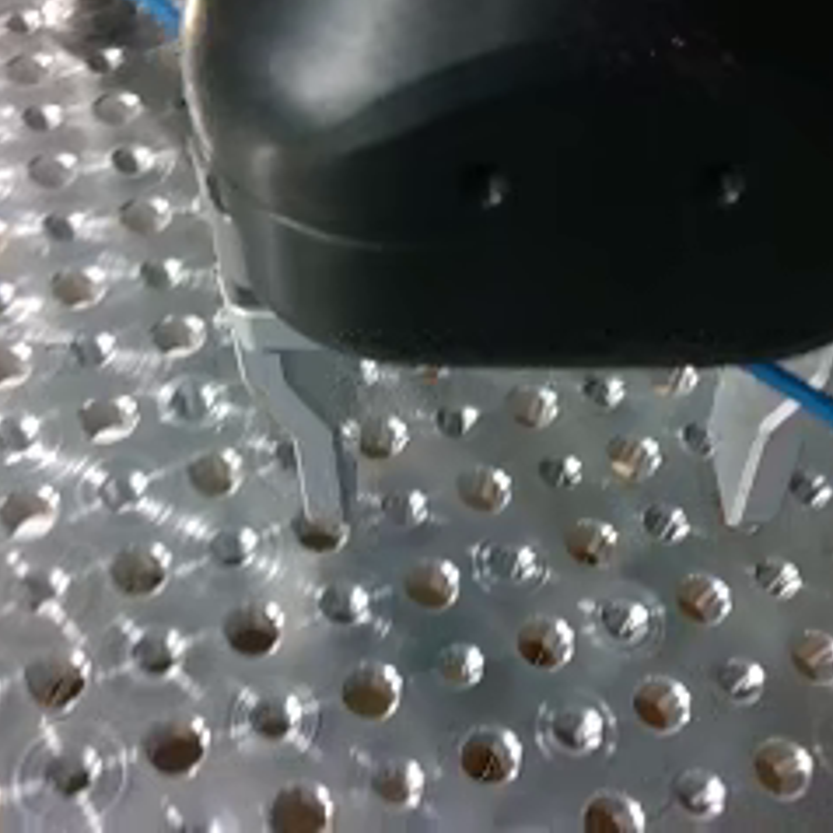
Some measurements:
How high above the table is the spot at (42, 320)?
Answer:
0 mm
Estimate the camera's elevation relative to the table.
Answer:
157 mm
